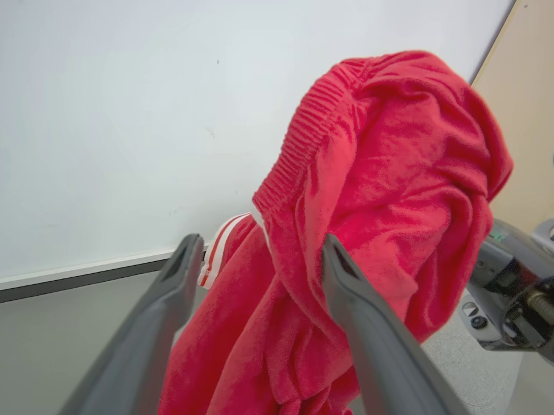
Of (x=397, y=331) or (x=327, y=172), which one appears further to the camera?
(x=327, y=172)

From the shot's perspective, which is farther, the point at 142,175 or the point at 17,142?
the point at 142,175

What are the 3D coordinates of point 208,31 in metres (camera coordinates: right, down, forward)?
(-0.126, -0.327, 0.520)

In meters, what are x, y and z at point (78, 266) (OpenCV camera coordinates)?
(-0.433, 0.128, 0.571)

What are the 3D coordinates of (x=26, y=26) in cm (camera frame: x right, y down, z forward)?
(-36.2, -26.5, 37.0)

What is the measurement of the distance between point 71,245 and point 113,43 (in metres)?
0.409

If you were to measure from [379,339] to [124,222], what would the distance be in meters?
0.656

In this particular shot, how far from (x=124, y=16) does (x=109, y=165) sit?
10.29 inches

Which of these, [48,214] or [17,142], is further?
[48,214]

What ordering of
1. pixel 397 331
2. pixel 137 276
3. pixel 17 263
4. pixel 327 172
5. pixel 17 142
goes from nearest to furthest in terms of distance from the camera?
pixel 397 331 → pixel 327 172 → pixel 17 142 → pixel 17 263 → pixel 137 276

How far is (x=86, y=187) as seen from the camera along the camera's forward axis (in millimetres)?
529

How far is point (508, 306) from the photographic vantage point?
0.492ft

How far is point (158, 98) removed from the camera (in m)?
0.528

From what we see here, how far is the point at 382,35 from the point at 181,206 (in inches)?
24.38

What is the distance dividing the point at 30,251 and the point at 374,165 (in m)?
0.668

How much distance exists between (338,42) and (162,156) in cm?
49.7

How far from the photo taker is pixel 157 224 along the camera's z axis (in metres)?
0.661

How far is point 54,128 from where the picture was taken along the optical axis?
45.4 cm

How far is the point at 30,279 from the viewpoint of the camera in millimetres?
500

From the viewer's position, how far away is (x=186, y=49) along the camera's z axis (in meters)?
0.514

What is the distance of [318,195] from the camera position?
105 mm

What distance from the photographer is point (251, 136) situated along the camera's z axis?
69.2 cm

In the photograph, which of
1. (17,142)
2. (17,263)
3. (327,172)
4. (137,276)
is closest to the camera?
(327,172)
